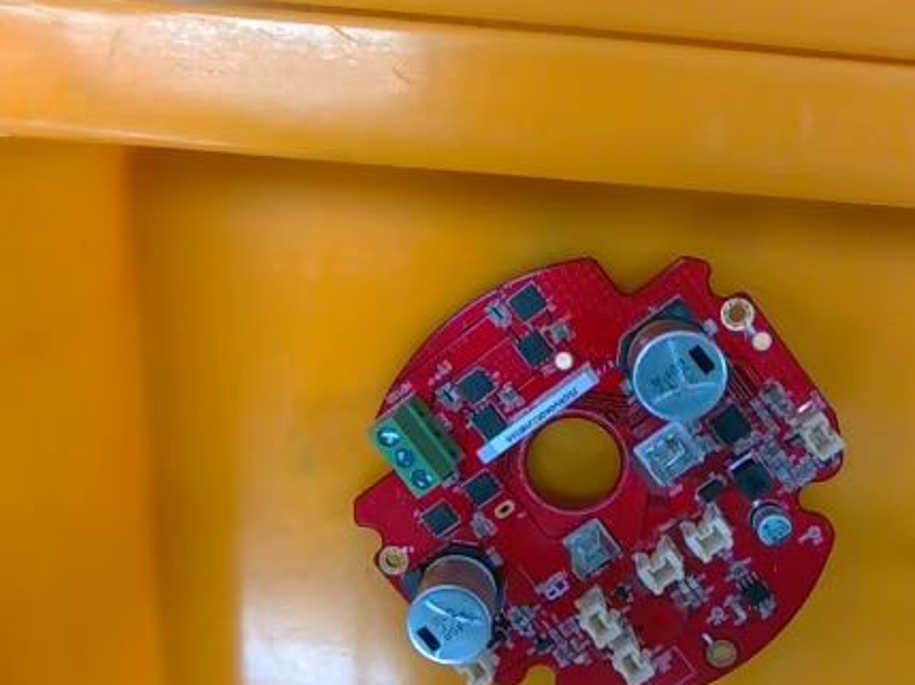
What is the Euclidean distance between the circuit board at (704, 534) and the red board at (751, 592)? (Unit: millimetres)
19mm.

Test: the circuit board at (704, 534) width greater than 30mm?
Yep.

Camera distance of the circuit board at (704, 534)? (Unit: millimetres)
168mm.

